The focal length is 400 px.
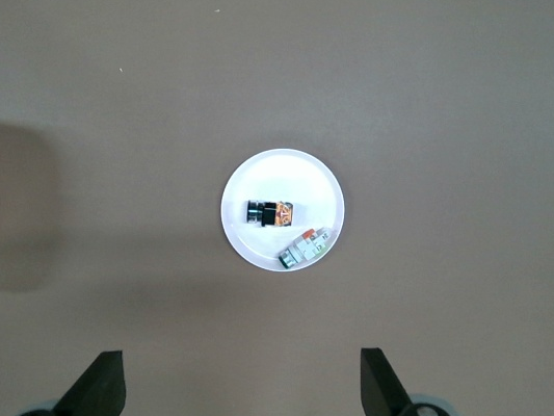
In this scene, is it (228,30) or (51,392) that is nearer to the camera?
(228,30)

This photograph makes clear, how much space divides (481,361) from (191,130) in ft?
1.940

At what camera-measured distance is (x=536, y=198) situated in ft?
2.072

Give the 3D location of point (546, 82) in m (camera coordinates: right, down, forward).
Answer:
(0.408, -0.190, 0.615)

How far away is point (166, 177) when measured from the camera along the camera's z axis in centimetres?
61.1

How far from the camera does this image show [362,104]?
0.609 metres

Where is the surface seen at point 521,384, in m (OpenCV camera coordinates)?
(0.401, 0.289, 0.660)

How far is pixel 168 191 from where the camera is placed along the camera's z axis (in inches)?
24.12

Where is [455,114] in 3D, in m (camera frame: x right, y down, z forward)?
(0.272, -0.141, 0.615)

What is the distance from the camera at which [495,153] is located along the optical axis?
62.3 centimetres

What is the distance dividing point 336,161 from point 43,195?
45.2 cm

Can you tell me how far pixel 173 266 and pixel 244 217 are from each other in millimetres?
136

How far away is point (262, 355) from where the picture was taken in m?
0.641

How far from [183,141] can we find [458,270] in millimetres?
474

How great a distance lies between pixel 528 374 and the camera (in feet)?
2.163

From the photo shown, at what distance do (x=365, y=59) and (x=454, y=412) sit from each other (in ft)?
1.915

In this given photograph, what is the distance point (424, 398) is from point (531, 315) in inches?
8.61

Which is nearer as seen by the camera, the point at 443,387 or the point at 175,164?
the point at 175,164

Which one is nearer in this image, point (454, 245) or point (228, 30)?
point (228, 30)

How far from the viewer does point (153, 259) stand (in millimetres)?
621

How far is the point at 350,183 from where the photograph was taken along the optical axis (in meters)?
0.621
